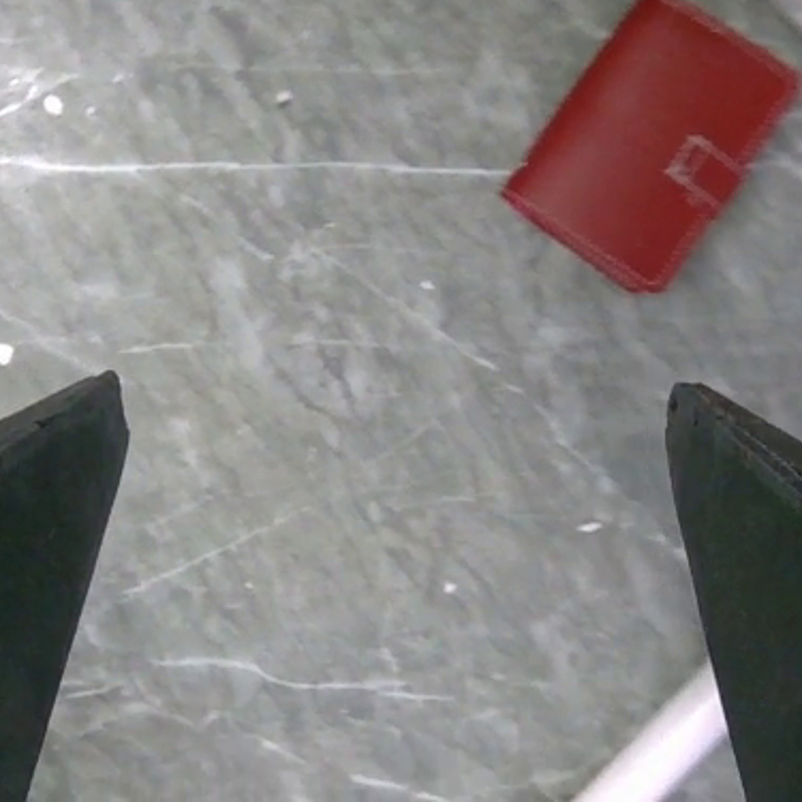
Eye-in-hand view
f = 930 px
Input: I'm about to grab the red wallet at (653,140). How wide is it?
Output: 7.6 centimetres
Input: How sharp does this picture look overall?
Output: It is somewhat soft and grainy, with slightly blurred detail, though the main shapes are clear.
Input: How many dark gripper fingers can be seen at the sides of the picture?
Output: Two fingers
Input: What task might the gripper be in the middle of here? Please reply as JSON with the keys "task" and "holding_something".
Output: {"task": "possibly approaching a red wallet-like item on a marbled surface to pick it up", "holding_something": false}
